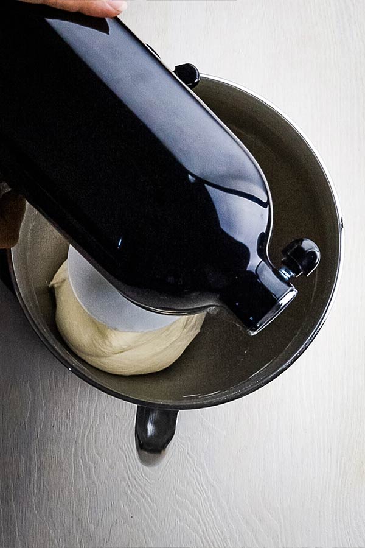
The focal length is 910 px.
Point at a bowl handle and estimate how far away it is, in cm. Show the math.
Location: (154, 433)
Edges: (146, 465), (159, 409)
Size in the image = sqrt((159 - 146)^2 + (465 - 409)^2) = 57 px
Physical size: about 4.1 cm
Distance = focal length * physical size / size in the image = 910 * 4.1 / 57 = 65.5 cm
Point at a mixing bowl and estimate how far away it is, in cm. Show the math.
Location: (219, 334)
Edges: (106, 392), (322, 164)
Size in the image = sqrt((322 - 106)^2 + (392 - 164)^2) = 314 px
Physical size: about 22.7 cm
Distance = focal length * physical size / size in the image = 910 * 22.7 / 314 = 65.8 cm
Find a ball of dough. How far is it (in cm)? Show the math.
Location: (115, 341)
Edges: (56, 316), (180, 354)
Size in the image = sqrt((180 - 56)^2 + (354 - 316)^2) = 130 px
Physical size: about 9.7 cm
Distance = focal length * physical size / size in the image = 910 * 9.7 / 130 = 67.9 cm
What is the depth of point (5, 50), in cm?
49.0
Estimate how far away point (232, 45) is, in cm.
78.4
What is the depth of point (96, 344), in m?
0.667
